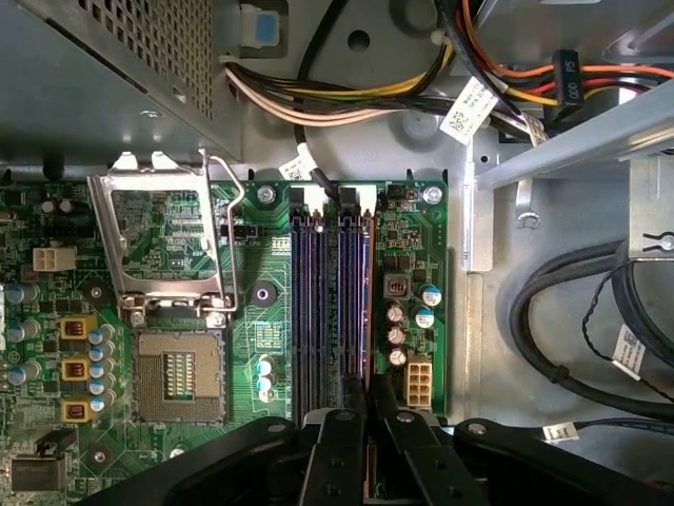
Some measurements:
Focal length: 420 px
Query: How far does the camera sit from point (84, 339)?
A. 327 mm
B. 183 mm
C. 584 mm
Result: B
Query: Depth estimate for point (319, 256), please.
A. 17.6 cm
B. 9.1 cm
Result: A
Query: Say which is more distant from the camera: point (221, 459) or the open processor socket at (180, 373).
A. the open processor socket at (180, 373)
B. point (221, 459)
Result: A
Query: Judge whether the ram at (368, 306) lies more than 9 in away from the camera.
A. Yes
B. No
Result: B
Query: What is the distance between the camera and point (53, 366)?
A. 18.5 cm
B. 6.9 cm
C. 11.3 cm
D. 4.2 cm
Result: A
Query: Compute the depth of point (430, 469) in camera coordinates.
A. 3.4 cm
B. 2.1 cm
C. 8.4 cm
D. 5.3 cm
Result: C
